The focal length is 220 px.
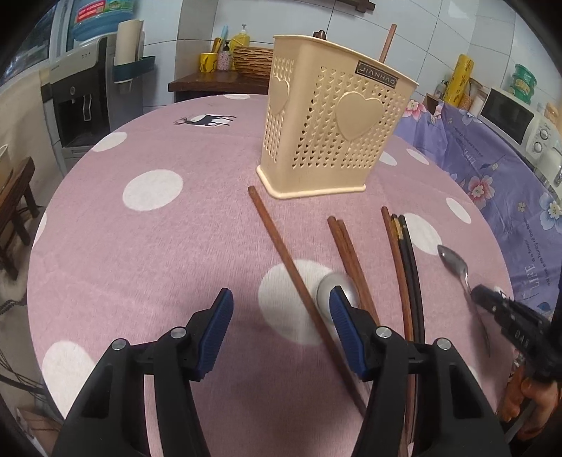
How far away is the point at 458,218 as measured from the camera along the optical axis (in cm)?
28.9

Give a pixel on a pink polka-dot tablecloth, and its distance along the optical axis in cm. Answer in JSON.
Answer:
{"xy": [148, 246], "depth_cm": 15.0}

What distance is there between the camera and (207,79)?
0.625m

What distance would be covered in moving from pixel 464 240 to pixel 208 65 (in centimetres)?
113.7

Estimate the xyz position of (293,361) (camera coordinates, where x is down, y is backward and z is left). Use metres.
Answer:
(0.079, -0.119, -0.007)

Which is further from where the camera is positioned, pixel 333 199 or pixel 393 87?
pixel 333 199

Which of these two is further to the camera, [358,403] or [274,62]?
[274,62]

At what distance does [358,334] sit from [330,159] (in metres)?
0.171

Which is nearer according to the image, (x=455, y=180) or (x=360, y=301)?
(x=360, y=301)

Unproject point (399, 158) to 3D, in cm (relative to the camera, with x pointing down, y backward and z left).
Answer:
(-16.3, -38.2, -24.7)

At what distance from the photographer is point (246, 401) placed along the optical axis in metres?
0.097

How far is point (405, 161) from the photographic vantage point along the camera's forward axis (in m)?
0.381

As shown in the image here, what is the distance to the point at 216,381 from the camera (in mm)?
102

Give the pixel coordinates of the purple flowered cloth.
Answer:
(527, 197)

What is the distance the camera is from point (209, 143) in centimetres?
27.1

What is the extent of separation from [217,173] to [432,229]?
0.284 metres

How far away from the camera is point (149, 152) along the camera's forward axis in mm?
238

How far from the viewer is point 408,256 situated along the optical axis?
19.1 centimetres

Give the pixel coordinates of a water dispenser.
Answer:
(81, 105)

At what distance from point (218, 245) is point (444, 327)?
0.220 meters
